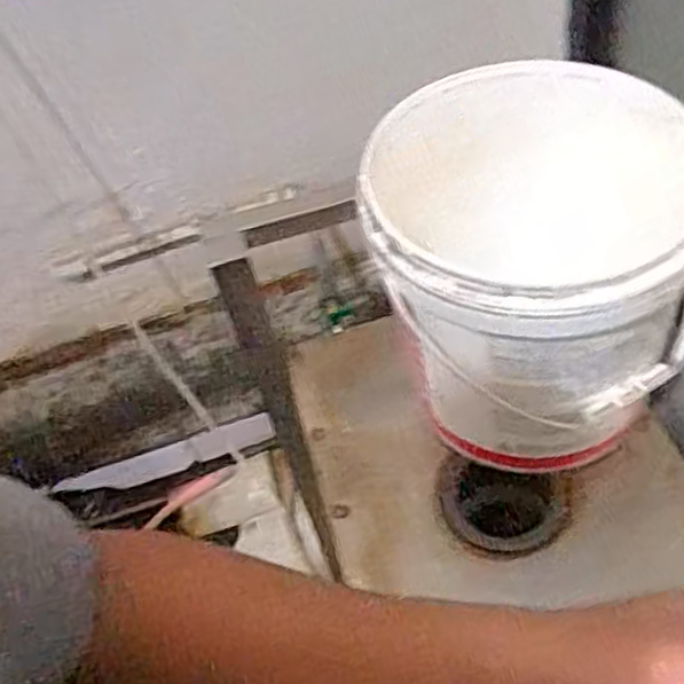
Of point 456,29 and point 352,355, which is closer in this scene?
point 352,355

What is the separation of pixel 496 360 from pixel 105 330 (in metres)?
0.88

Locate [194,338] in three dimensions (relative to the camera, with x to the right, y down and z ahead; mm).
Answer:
(-252, -9, 1401)

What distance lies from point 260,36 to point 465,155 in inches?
17.11

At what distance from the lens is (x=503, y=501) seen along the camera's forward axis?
807mm

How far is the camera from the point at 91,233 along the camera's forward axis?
123.5 cm

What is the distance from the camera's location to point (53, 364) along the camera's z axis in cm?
137.9

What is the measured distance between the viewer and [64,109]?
1098mm

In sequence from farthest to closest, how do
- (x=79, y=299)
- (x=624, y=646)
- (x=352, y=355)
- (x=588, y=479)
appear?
(x=79, y=299), (x=352, y=355), (x=588, y=479), (x=624, y=646)

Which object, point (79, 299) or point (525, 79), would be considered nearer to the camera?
point (525, 79)

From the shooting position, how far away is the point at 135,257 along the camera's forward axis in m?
1.28

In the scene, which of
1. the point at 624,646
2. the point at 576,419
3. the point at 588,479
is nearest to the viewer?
the point at 624,646

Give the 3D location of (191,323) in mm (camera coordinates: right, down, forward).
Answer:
(-254, -34, 1386)

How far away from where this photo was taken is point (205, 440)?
164.2 centimetres

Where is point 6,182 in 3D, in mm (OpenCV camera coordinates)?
(-468, -227, 1151)

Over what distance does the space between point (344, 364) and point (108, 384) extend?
0.62 metres

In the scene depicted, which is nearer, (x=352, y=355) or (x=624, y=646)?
(x=624, y=646)

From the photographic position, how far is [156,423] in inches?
59.88

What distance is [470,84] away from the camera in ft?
2.41

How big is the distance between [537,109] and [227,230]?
650 millimetres

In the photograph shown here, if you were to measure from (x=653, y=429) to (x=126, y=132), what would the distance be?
0.83 m

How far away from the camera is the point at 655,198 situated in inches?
31.49

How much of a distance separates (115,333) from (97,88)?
431 millimetres
